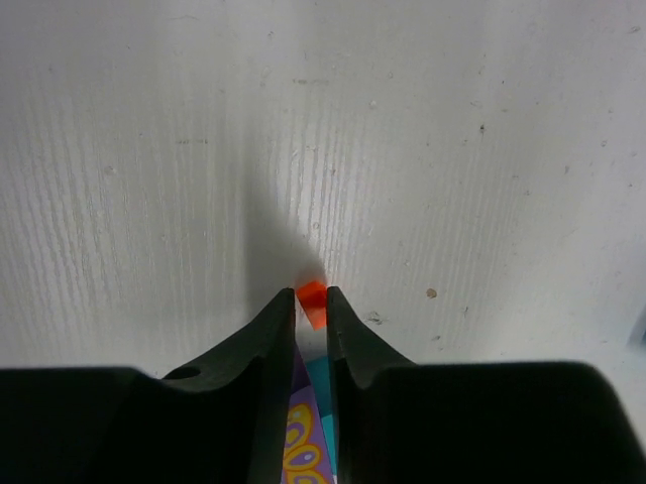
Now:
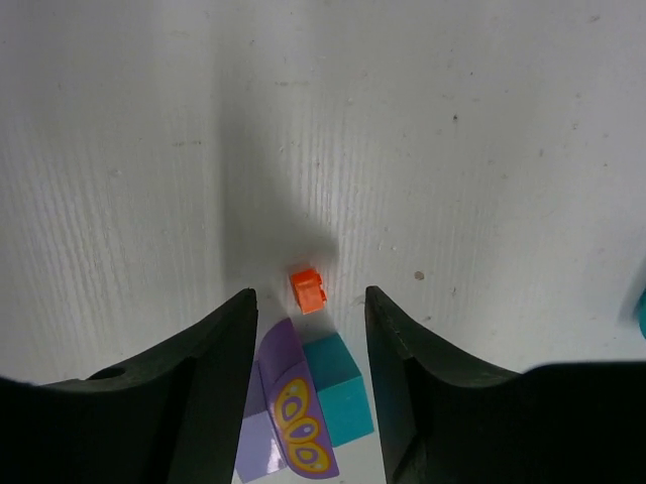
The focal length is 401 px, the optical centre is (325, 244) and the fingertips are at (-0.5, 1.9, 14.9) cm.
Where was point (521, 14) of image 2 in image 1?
[559, 20]
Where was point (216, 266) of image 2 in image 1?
[217, 277]
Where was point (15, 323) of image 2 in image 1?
out of view
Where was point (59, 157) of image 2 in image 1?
[46, 151]
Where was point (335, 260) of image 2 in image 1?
[345, 274]
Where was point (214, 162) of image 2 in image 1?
[221, 164]
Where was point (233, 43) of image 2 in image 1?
[249, 34]
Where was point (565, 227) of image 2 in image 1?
[584, 248]
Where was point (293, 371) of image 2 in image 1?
[297, 396]
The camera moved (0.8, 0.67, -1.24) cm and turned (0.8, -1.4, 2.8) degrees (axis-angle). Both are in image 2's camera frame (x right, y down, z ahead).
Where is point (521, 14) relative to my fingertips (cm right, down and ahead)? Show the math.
Match in image 1: (559, 20)
Lens distortion: small
With the camera's turn undone = (559, 20) rotated by (-0.8, 1.4, -2.8) degrees = (559, 13)
Disparity in x = 559 − 521 = 38 px
Pixels from centre = 559 − 325 = 234 px
Depth = (focal length × move right − pixels from centre × move ahead) ÷ disparity = (401 × 0.8 − 234 × (-1.24)) ÷ 38 = (320.8 − (-290.16)) ÷ 38 = 610.96 ÷ 38 = 16.1 cm
Right of the camera ≈ 8.0 cm
Down from the camera ≈ -9.4 cm
From the fingertips = (right, down, depth) − fingertips = (8.0, -9.4, 16.1) − (-0.5, 1.9, 14.9) = (8.5, -11.3, 1.2) cm
Between the fingers? no
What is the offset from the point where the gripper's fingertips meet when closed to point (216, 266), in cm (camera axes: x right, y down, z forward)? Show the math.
Match in image 1: (217, 277)
Lens distortion: small
With the camera's turn undone = (217, 277) rotated by (-0.8, 1.4, -2.8) degrees = (229, 287)
Disparity in y = 287 − 266 = 21 px
Pixels from centre = 287 − 244 = 43 px
Depth = (focal length × move down − pixels from centre × move ahead) ÷ disparity = (401 × 0.67 − 43 × (-1.24)) ÷ 21 = (268.67 − (-53.32)) ÷ 21 = 321.99 ÷ 21 = 15.3 cm
Right of the camera = (x − centre x) × depth ÷ focal length = (216 − 325) × 15.3 ÷ 401 = -4.2 cm
Down from the camera = (y − centre y) × depth ÷ focal length = (266 − 244) × 15.3 ÷ 401 = 0.8 cm
From the fingertips = (right, down, depth) − fingertips = (-4.2, 0.8, 15.3) − (-0.5, 1.9, 14.9) = (-3.7, -1.1, 0.4) cm
Between the fingers? maybe
